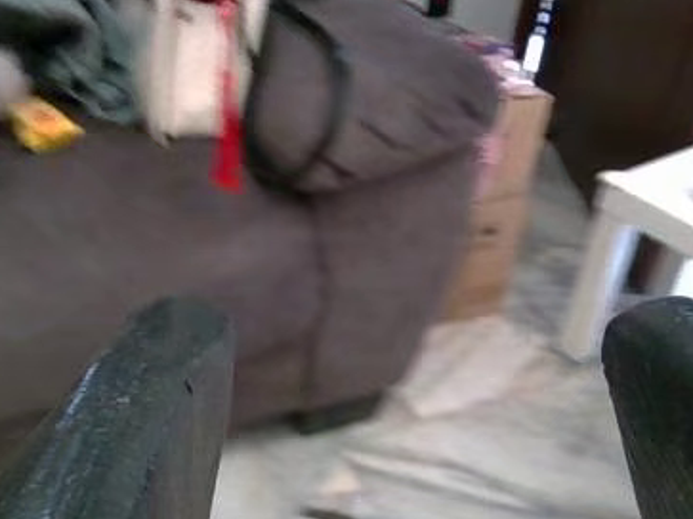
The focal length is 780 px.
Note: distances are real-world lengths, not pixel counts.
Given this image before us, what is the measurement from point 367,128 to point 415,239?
17.4 cm

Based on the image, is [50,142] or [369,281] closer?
[50,142]

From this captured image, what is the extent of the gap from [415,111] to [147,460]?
759 mm

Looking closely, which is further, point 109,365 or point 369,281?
point 369,281

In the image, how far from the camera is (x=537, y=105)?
1.147m

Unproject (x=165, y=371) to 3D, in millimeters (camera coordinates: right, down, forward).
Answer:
(-18, 11, 77)

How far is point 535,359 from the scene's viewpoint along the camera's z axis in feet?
4.056

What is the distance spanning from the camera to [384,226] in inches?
34.67

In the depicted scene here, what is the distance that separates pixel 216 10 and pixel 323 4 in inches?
6.26

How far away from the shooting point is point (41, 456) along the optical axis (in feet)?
0.211

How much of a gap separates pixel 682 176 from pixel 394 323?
489mm

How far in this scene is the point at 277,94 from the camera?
2.738 ft

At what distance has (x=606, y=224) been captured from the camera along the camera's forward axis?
1.108 metres

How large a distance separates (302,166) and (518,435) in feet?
1.794

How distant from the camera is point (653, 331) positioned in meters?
0.089

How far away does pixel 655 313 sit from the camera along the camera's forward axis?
0.306 feet

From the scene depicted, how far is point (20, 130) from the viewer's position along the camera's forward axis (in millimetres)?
790

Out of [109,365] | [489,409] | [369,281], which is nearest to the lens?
[109,365]

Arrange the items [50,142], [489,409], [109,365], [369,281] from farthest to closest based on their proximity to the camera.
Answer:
1. [489,409]
2. [369,281]
3. [50,142]
4. [109,365]

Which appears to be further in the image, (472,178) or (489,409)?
(489,409)

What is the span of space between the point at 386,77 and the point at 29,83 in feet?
1.247

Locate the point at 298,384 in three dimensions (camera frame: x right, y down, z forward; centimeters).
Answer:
(-6.0, 15.7, 96.9)

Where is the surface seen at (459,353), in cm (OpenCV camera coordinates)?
(18.1, 15.1, 123.1)
